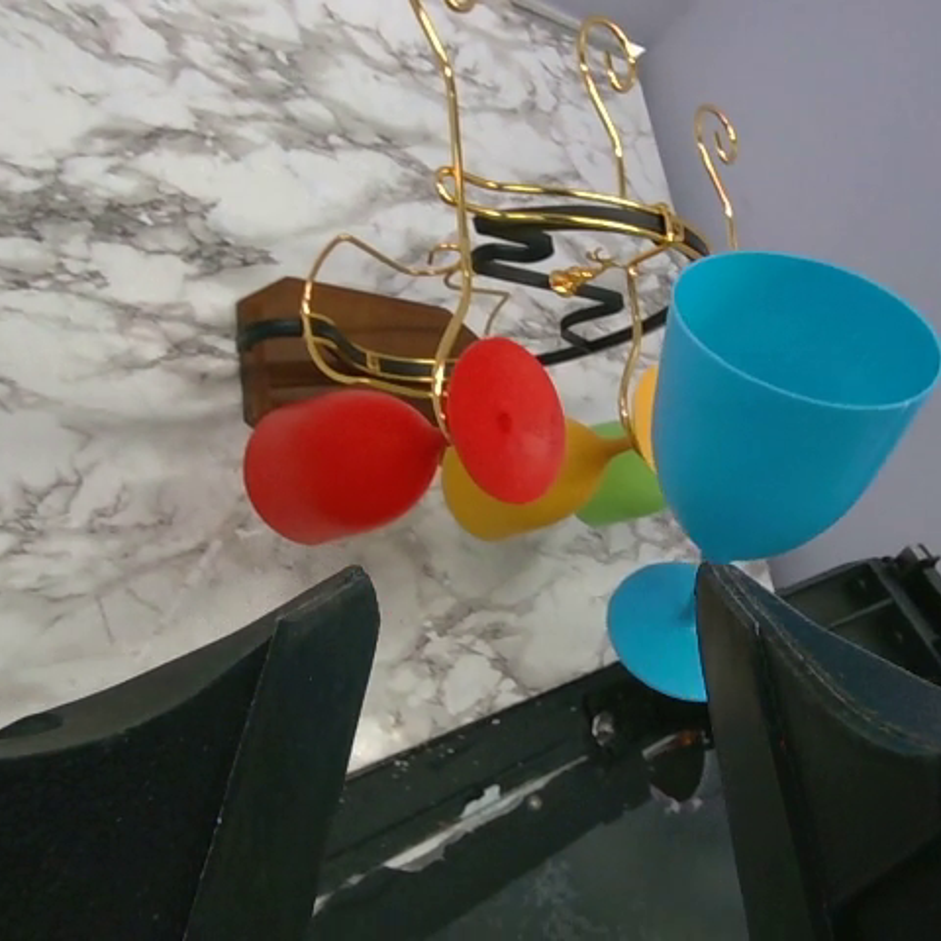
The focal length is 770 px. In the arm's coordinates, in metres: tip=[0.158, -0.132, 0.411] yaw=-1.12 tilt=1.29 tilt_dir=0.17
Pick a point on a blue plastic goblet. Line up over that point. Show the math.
Blue plastic goblet: at (796, 367)
Spot straight below the gripper: (58, 676)
Offset right in the picture: about 0.136 m
Offset up in the picture: about 0.095 m
Picture right, in the arm's axes = (cos(yaw), sin(yaw)) = (cos(-1.12), sin(-1.12)) = (0.436, -0.900)
Picture up, in the arm's axes = (-sin(yaw), cos(yaw)) = (0.900, 0.436)
Move = offset right * picture right + offset up * picture up = 0.136 * (0.436, -0.900) + 0.095 * (0.900, 0.436) = (0.145, -0.081) m
New position = tip + move = (0.158, -0.132) + (0.145, -0.081) = (0.303, -0.213) m
Distance to move = sqrt(0.145^2 + (-0.081)^2) = 0.166 m
Lined up before moving (within 0.02 m)? 0.166 >= 0.02, so no
